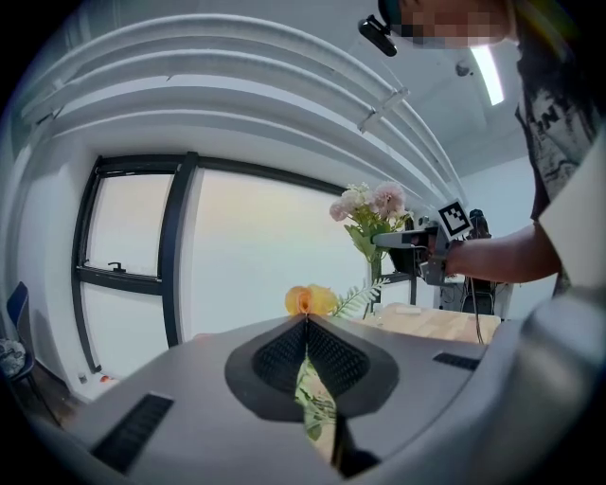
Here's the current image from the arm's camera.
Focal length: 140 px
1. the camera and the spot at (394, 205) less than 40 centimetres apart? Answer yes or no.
Yes
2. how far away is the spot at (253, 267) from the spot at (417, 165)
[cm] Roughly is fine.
170 centimetres
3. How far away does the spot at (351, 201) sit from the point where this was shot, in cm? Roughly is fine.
26 centimetres
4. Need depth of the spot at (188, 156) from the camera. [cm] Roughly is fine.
73 centimetres
